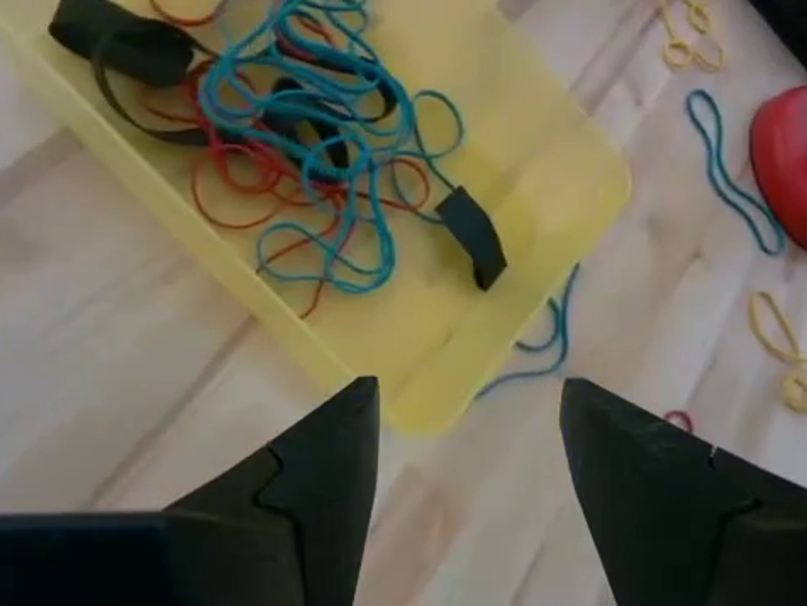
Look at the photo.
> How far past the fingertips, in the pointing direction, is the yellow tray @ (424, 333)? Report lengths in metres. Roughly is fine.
It's 0.17 metres.
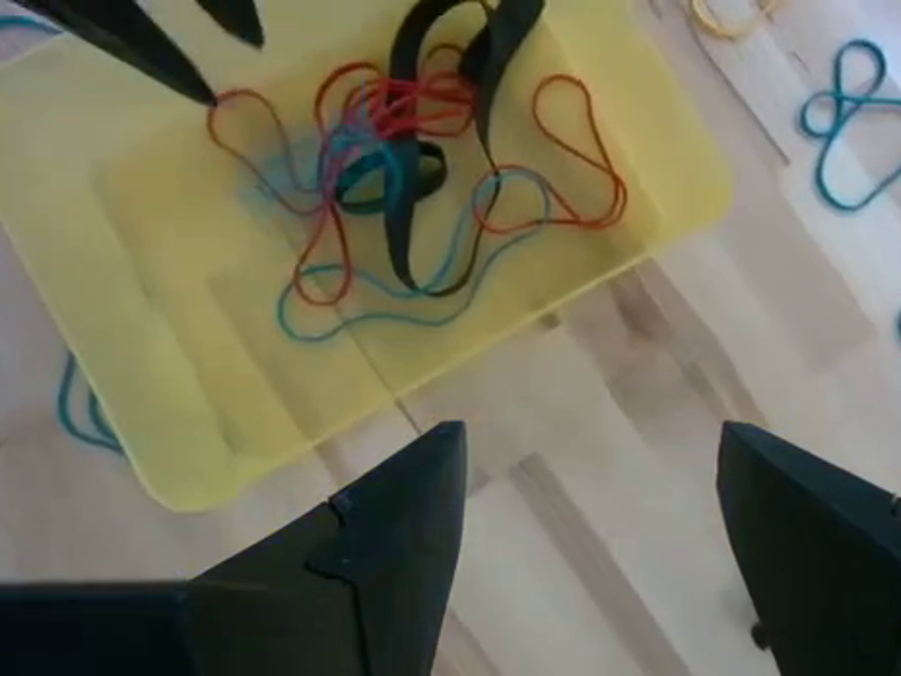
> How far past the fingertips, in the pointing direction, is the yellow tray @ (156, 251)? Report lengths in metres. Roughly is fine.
It's 0.20 metres.
